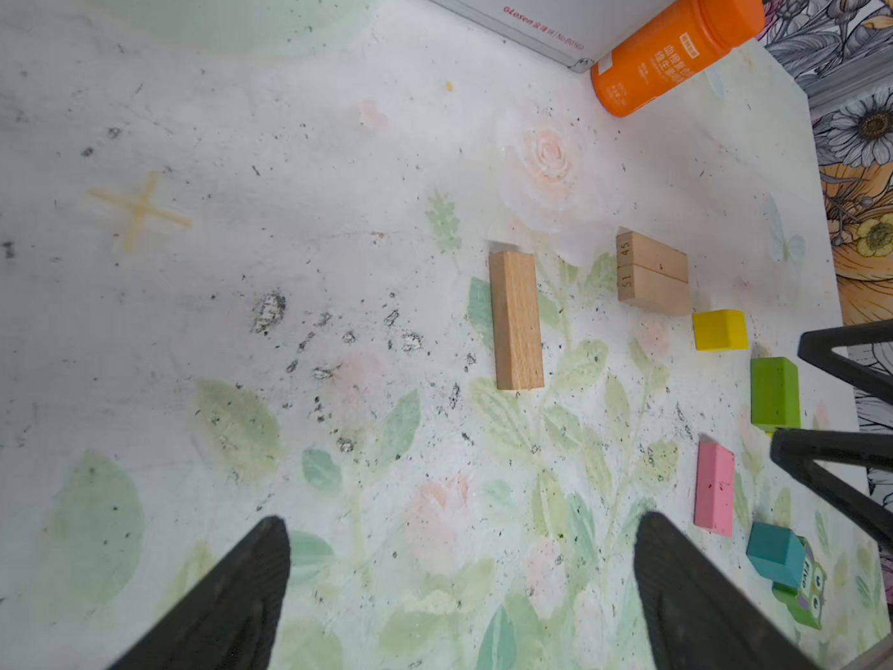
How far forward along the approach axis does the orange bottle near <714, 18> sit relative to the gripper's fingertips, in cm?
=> 27 cm.
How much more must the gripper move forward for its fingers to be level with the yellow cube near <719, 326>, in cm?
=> 25 cm.
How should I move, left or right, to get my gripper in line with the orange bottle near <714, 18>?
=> Right.
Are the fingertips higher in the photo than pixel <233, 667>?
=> Yes.
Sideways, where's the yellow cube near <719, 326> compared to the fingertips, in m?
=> Right: 0.22 m.
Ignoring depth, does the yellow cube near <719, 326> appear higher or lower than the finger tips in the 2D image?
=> Higher.
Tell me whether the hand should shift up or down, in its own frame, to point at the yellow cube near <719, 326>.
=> Down.
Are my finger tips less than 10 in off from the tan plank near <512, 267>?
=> Yes.
